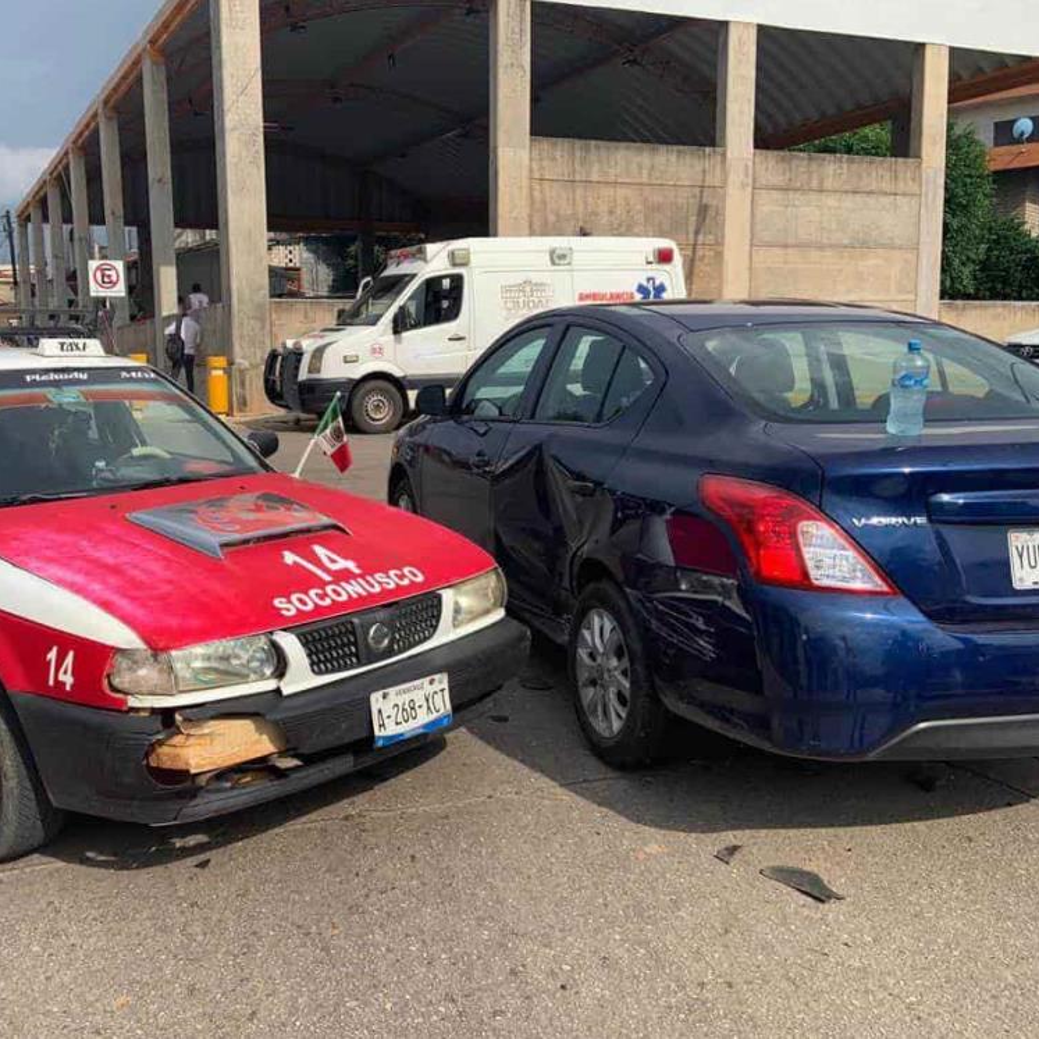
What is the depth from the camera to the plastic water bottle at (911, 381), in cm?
355.7
